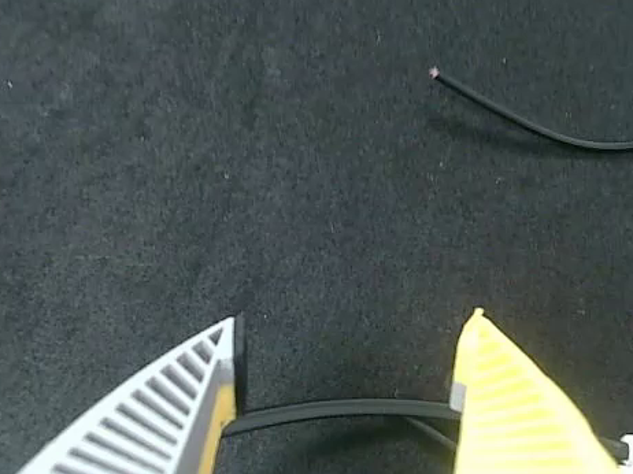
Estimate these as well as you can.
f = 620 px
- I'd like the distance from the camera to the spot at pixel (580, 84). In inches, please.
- 9.6 in
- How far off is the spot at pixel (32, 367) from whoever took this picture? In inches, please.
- 7.0 in
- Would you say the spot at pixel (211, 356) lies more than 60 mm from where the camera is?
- yes
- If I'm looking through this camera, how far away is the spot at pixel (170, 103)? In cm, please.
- 21.0 cm
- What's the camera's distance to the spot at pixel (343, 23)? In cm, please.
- 23.3 cm
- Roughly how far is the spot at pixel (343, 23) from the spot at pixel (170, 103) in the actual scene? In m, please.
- 0.072 m
